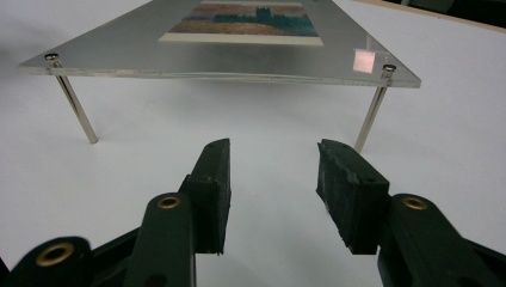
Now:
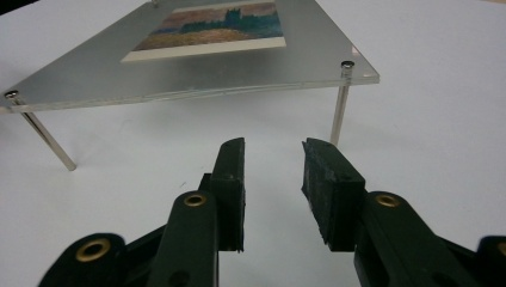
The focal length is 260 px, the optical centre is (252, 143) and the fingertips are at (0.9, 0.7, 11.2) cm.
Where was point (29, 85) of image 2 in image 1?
[68, 50]
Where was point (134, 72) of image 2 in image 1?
[169, 51]
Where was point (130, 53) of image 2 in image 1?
[166, 33]
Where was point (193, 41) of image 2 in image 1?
[230, 30]
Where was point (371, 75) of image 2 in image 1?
[412, 80]
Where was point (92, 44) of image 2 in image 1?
[125, 21]
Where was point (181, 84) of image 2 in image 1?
[216, 66]
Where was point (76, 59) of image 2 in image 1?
[110, 32]
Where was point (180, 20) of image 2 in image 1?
[211, 11]
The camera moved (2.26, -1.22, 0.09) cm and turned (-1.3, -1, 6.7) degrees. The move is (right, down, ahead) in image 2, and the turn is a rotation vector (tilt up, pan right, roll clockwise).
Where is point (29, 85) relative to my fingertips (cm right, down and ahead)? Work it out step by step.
In image 1: (68, 50)
Lens distortion: small
Corrected for the turn = (68, 50) rotated by (1.3, 1, -6.7) degrees = (64, 66)
Disparity in x = 64 − 29 = 35 px
Pixels from centre = 64 − 252 = -188 px
Depth = (focal length × move right − pixels from centre × move ahead) / disparity = (260 × 2.26 − (-188) × 0.09) / 35 = (587.6 − (-16.92)) / 35 = 604.52 / 35 = 17.3 cm
Right of the camera ≈ -15.0 cm
Down from the camera ≈ -3.9 cm
Offset = (right, down, depth) − fingertips = (-15.0, -3.9, 17.3) − (0.9, 0.7, 11.2) = (-15.9, -4.6, 6.1) cm
Between the fingers? no
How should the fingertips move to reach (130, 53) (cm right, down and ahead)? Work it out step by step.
In image 1: (166, 33)
Lens distortion: small
Corrected for the turn = (166, 33) rotated by (1.3, 1, -6.7) degrees = (158, 37)
Disparity in x = 158 − 130 = 28 px
Pixels from centre = 158 − 252 = -94 px
Depth = (focal length × move right − pixels from centre × move ahead) / disparity = (260 × 2.26 − (-94) × 0.09) / 28 = (587.6 − (-8.46)) / 28 = 596.06 / 28 = 21.3 cm
Right of the camera = (x − centre x) × depth / focal length = (130 − 252) × 21.3 / 260 = -10.0 cm
Down from the camera = (y − centre y) × depth / focal length = (53 − 143) × 21.3 / 260 = -7.4 cm
Offset = (right, down, depth) − fingertips = (-10.0, -7.4, 21.3) − (0.9, 0.7, 11.2) = (-10.9, -8.1, 10.1) cm
Between the fingers? no
